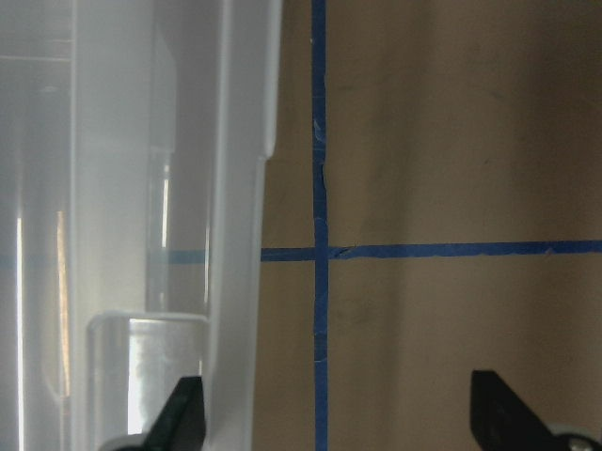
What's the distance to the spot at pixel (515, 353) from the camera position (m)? Around 0.35 m.
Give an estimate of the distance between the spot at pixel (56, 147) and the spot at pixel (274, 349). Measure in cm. Around 21 cm.
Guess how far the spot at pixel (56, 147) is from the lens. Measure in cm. Around 31 cm.
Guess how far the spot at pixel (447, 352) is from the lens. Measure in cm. Around 34 cm.
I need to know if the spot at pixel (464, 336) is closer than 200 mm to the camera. Nope.
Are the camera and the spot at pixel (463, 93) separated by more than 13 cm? Yep.
